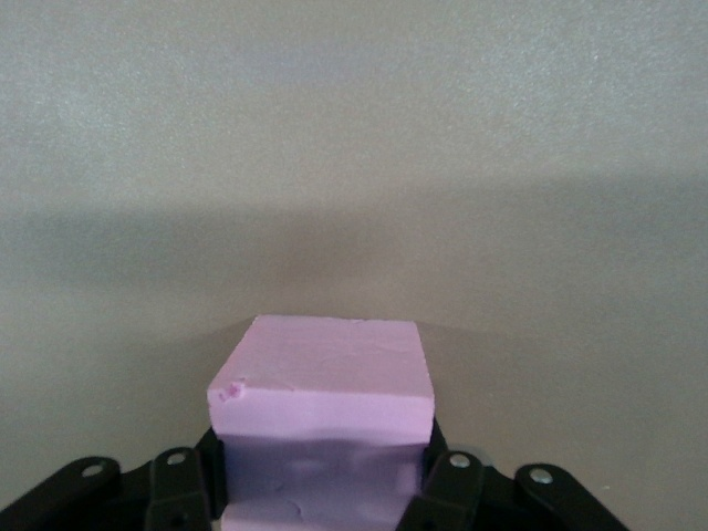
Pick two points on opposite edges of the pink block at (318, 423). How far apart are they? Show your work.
True size: about 6.1 cm
Endpoints: (211, 423), (431, 423)
Size in pixels = 431 - 211 = 220 px
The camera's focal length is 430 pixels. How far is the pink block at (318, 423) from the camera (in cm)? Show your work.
Distance from the camera = focal length * true size / size in pixels = 430 * 6.1 / 220 = 11.9 cm
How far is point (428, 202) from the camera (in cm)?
15.8
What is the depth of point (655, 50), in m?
0.14
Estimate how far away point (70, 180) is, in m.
0.16
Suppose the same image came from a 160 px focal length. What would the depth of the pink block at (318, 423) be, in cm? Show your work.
Distance from the camera = focal length * true size / size in pixels = 160 * 6.1 / 220 = 4.4 cm
